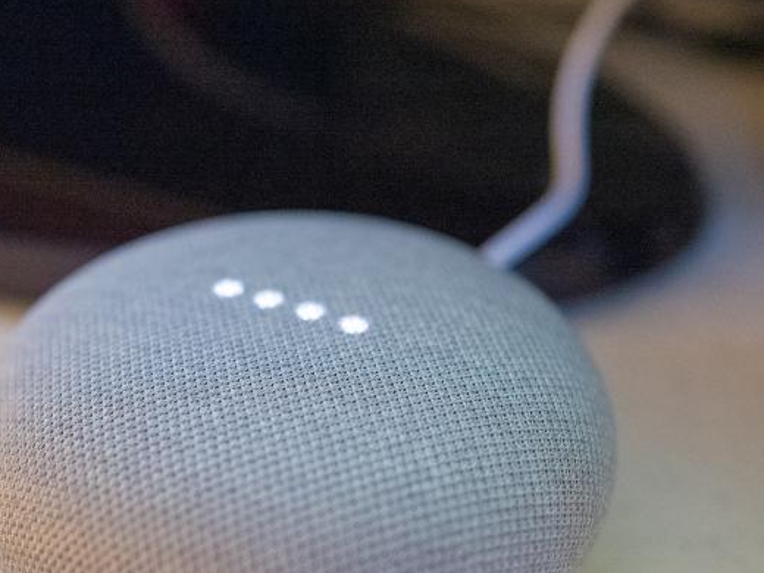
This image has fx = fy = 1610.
- depth from camera for the gray fabric speaker near x=291, y=456
[A] 23.3cm
[B] 45.3cm
- [A]
- Is distance camera to the row of led lights smaller than 10cm?
[A] No
[B] Yes
- [A]
- At what distance from the camera does the point at x=30, y=130 appear?
[A] 37.5cm
[B] 55.4cm
- [A]
- From where this photo was taken, how far away is the point at x=739, y=400?
[A] 31.8cm
[B] 15.3cm
- [A]
- Can you tell how far the point at x=282, y=415 is from the camera?
[A] 92.0cm
[B] 46.8cm
[C] 23.8cm
- [C]
- What's the camera depth reading for the point at x=160, y=112?
[A] 268.3cm
[B] 73.7cm
[C] 140.7cm
[D] 38.7cm
- [D]
- Find the real distance, not the image one, between the gray fabric speaker near x=291, y=456 and the row of led lights near x=281, y=298.
[A] 8.1cm
[B] 3.8cm
[C] 36.7cm
[D] 17.2cm
- [B]
